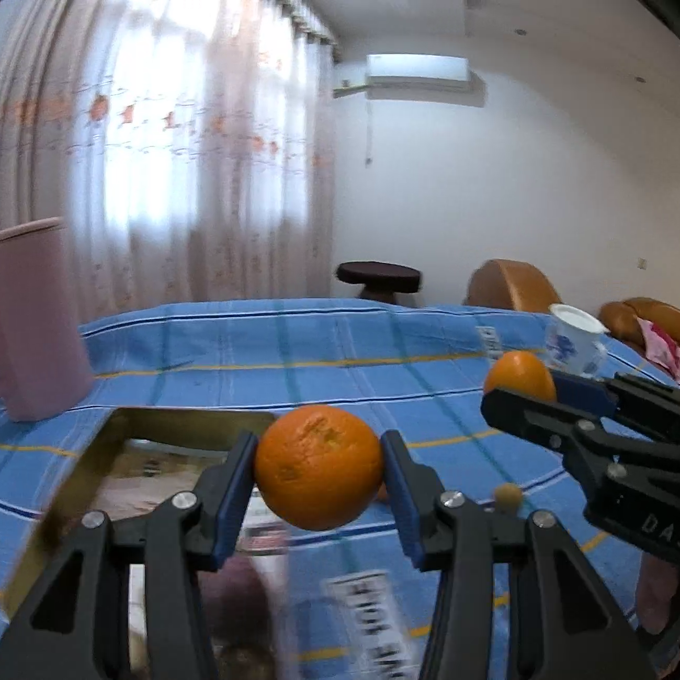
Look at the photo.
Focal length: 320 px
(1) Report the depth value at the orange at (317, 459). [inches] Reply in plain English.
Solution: The orange at (317, 459) is at a depth of 3.8 in.
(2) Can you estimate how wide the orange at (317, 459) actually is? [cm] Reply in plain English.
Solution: To grasp the orange at (317, 459), the gripper must open about 4.3 cm.
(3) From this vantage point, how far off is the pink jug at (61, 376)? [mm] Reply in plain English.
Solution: Relative to the camera, the pink jug at (61, 376) sits at a depth of 273 mm.
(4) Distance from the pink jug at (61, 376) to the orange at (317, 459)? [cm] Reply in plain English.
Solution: Taking depth into account, the orange at (317, 459) and the pink jug at (61, 376) are 33.7 cm apart.
